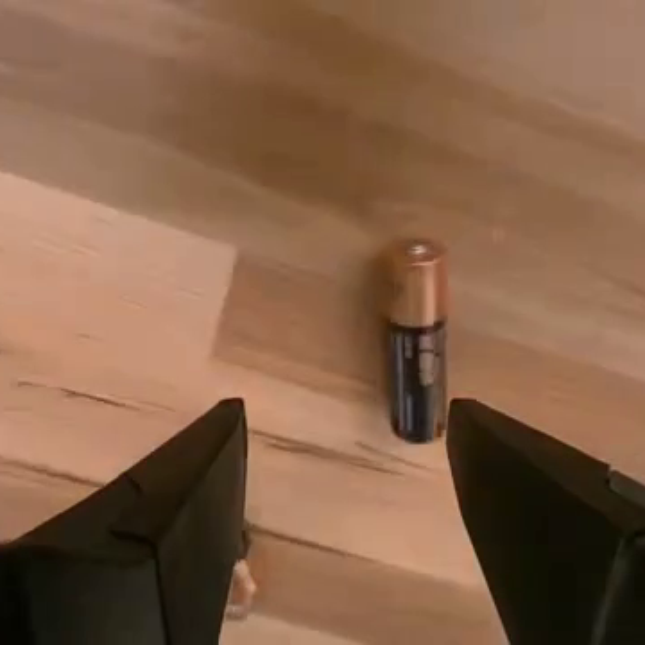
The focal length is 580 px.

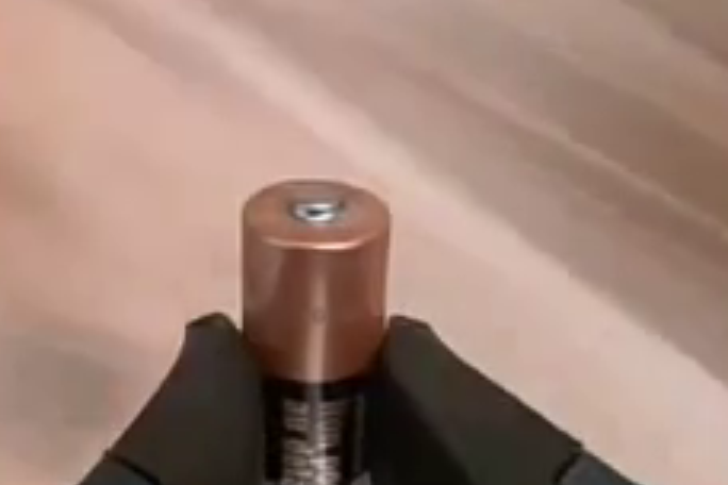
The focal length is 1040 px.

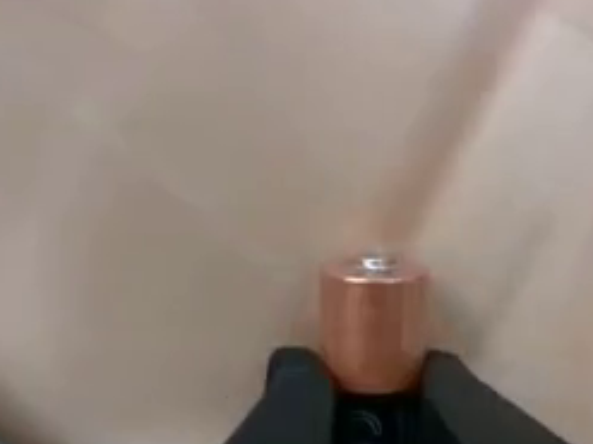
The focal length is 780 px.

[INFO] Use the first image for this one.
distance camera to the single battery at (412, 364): 0.138 metres
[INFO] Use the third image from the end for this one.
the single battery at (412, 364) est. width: 0.013 metres
